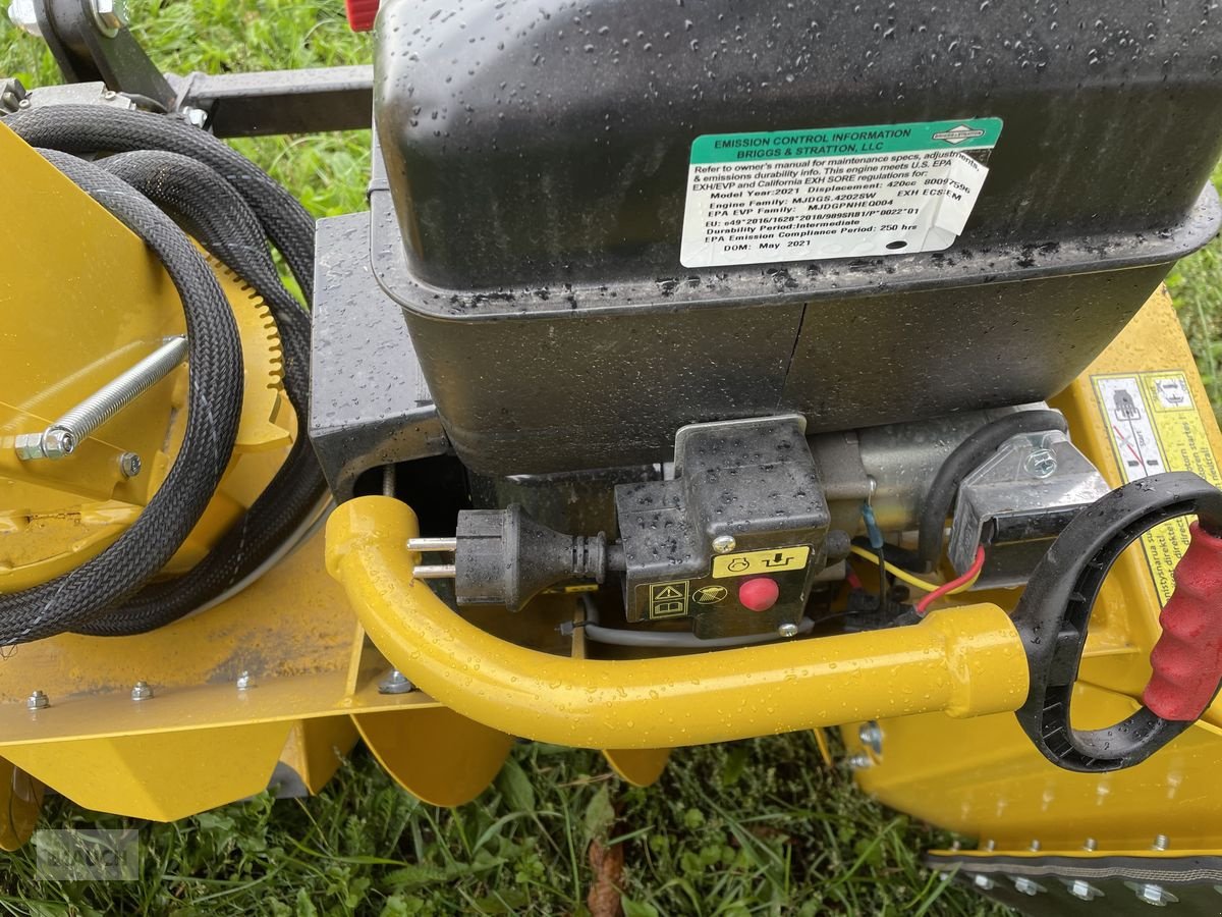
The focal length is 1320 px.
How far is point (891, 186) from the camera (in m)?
0.421
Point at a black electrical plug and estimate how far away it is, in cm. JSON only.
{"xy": [518, 557], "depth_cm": 50.6}
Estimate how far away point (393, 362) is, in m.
0.548
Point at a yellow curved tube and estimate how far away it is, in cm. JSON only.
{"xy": [664, 687], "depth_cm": 49.0}
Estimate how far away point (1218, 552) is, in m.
0.464
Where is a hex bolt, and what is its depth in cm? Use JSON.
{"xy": [102, 405], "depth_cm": 51.6}
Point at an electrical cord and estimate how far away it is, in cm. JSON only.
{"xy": [965, 467], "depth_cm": 52.6}
